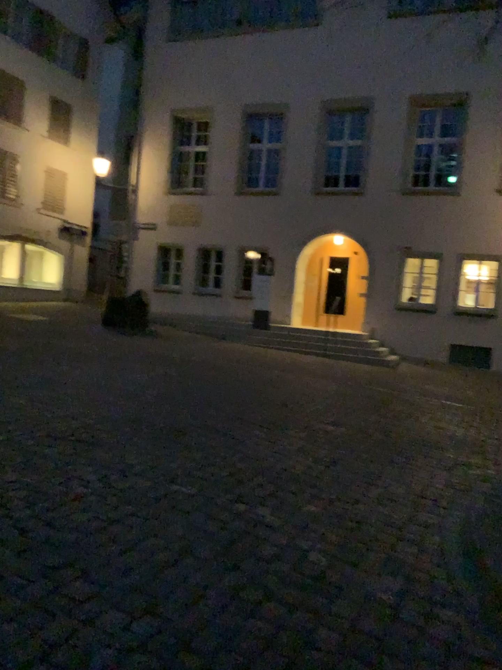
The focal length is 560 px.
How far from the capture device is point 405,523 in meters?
3.45

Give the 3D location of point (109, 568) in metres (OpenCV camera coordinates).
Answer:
(-0.63, 1.08, 2.51)

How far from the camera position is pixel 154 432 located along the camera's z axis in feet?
16.0

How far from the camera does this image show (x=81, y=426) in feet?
15.6

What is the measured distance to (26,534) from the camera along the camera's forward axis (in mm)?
2748

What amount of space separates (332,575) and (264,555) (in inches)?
14.1

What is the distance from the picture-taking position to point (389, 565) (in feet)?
9.30

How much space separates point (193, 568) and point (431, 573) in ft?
3.90

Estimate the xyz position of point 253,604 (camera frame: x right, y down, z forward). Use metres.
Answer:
(0.02, 1.17, 2.35)

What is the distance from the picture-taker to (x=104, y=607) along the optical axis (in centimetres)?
220

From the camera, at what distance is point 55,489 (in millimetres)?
3348

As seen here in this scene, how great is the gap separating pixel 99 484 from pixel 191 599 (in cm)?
140

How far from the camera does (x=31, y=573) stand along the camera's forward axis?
7.87 feet

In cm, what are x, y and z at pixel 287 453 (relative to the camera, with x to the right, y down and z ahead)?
(32, 107, 476)

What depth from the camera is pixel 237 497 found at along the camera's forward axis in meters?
3.60
